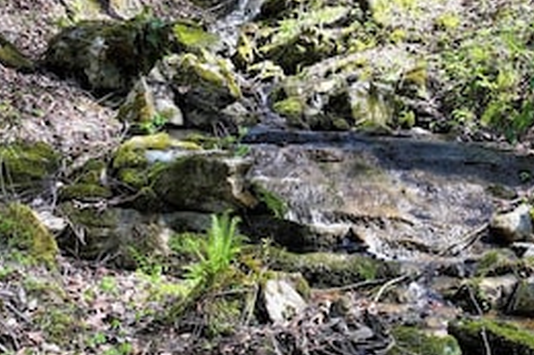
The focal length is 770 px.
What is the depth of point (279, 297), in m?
4.803
